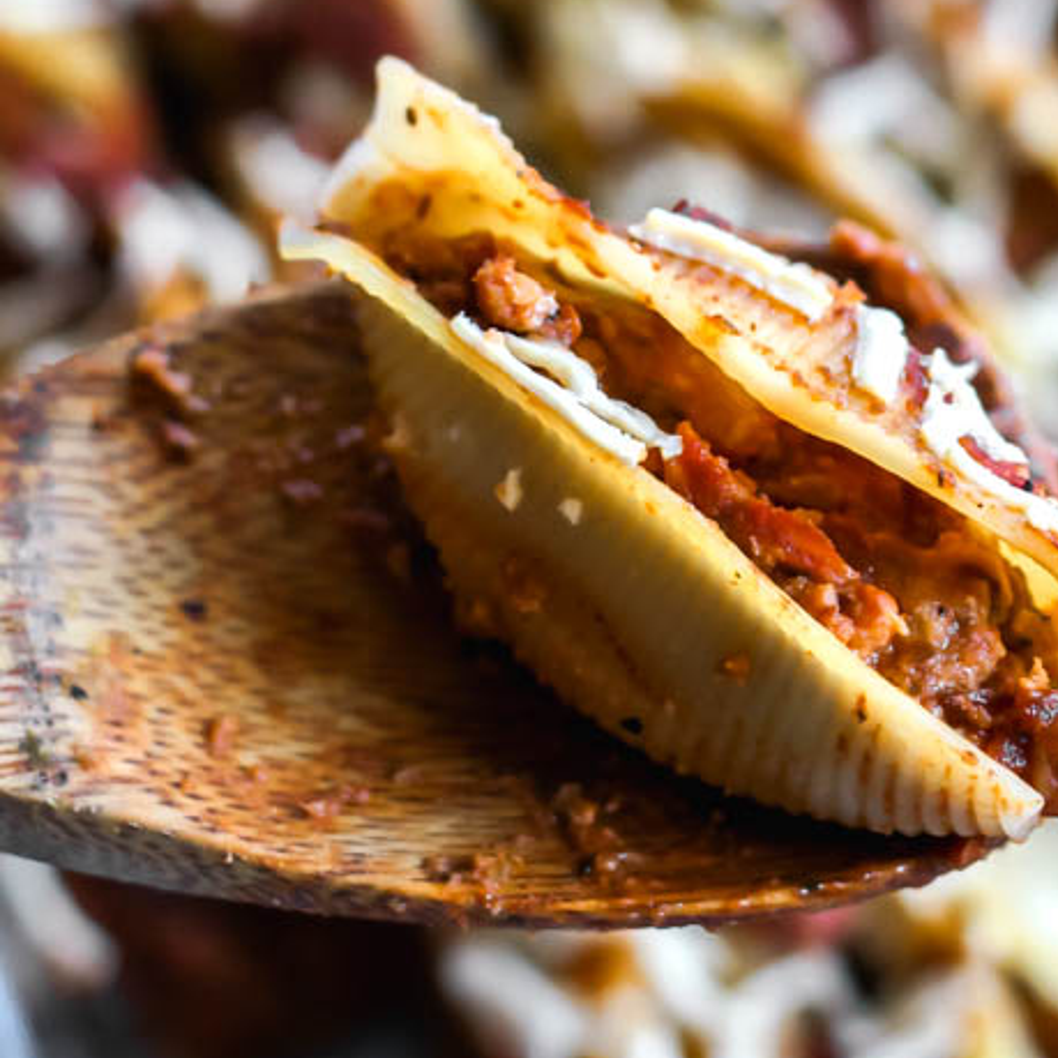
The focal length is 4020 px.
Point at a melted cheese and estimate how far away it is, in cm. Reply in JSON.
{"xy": [741, 261], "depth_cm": 23.4}
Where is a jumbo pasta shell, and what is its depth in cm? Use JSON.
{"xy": [671, 558], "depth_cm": 23.2}
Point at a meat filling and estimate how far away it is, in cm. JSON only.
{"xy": [821, 526], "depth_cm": 23.7}
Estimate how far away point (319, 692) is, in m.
0.248
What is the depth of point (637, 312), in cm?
23.5
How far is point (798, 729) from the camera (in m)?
0.235
